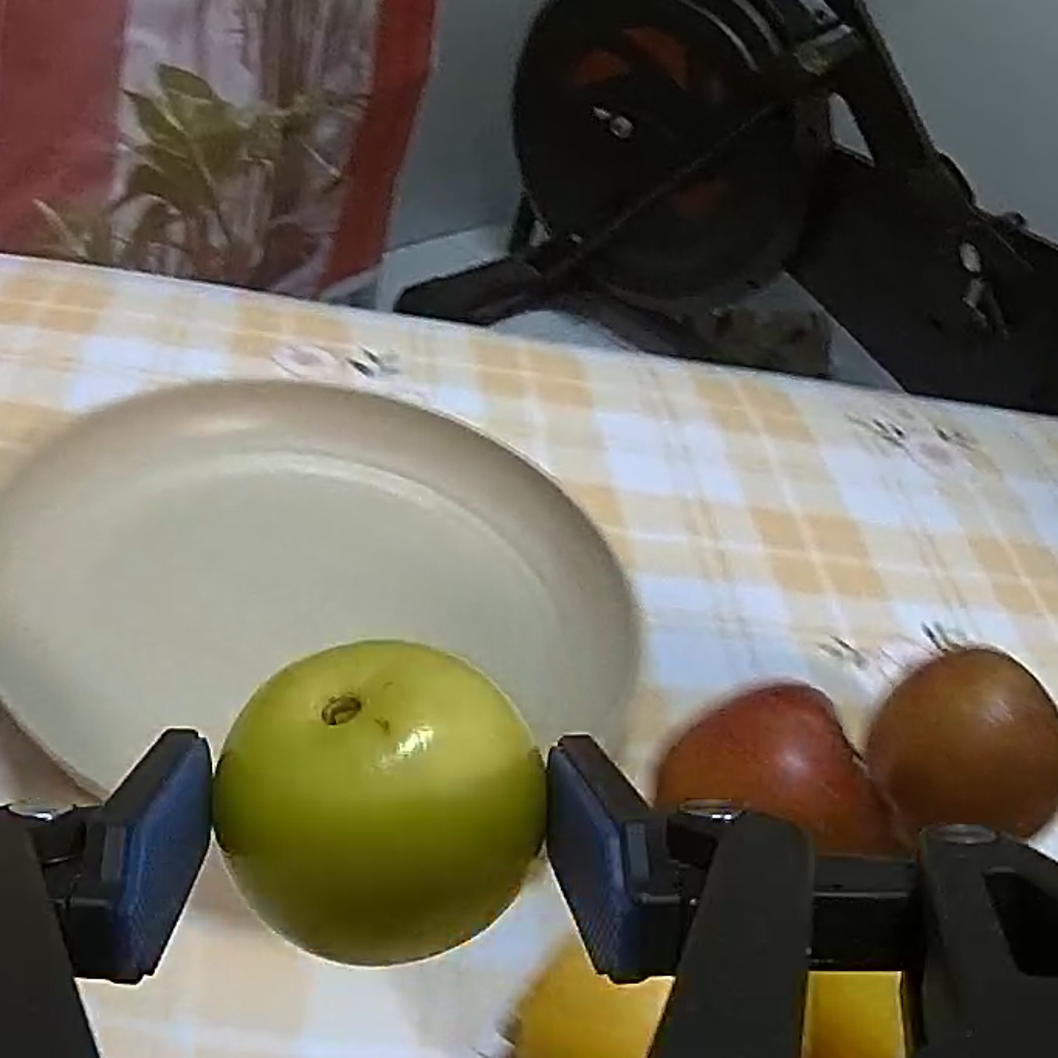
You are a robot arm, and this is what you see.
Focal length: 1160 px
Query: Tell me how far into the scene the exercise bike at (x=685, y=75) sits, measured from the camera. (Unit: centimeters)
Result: 133.6
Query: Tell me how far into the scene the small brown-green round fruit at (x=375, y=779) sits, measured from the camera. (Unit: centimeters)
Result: 13.7
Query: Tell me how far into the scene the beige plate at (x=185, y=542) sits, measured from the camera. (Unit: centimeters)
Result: 36.3
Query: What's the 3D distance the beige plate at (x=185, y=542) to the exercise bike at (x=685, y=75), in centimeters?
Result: 119.3
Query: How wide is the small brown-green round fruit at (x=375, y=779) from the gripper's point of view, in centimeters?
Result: 4.2
